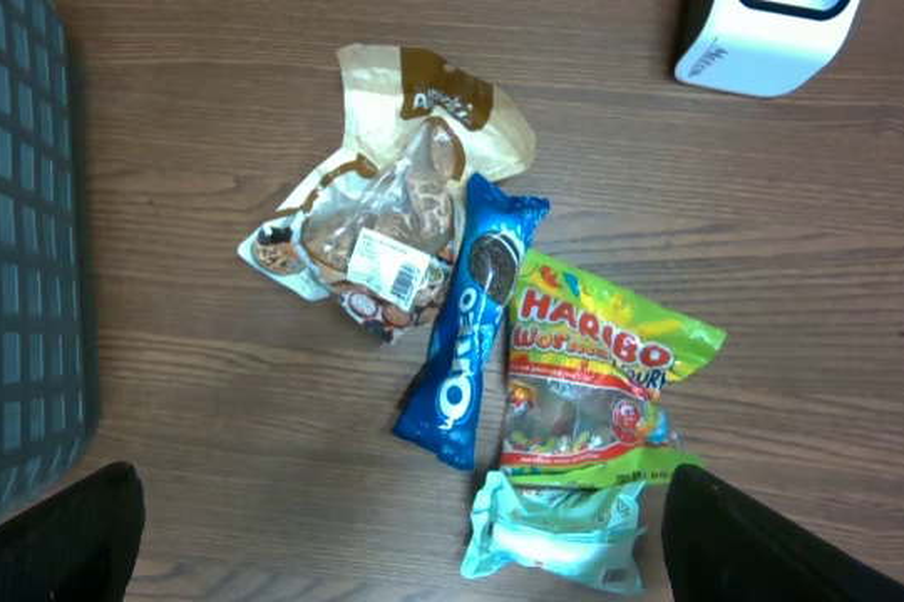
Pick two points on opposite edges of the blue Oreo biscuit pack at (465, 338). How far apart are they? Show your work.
True size ≈ 17.9 cm
Endpoints: (432, 449), (509, 197)
Size in pixels = √((509 - 432)² + (449 - 197)²) = 264 px
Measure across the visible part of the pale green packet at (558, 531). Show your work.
True size ≈ 10.4 cm
Endpoints: (472, 526), (634, 537)
Size in pixels = √((634 - 472)² + (537 - 526)²) = 162 px
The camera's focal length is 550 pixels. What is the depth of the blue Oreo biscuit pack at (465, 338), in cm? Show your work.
Distance from the camera = focal length × true size / size in pixels = 550 × 17.9 / 264 = 37.3 cm
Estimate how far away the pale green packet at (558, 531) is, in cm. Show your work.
Distance from the camera = focal length × true size / size in pixels = 550 × 10.4 / 162 = 35.3 cm
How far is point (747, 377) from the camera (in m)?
0.40
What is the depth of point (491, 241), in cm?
36.4
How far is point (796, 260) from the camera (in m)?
0.40
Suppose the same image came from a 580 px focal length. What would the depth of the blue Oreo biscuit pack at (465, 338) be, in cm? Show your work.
Distance from the camera = focal length × true size / size in pixels = 580 × 17.9 / 264 = 39.3 cm
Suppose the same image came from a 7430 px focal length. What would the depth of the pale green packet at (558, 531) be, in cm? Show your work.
Distance from the camera = focal length × true size / size in pixels = 7430 × 10.4 / 162 = 477.0 cm
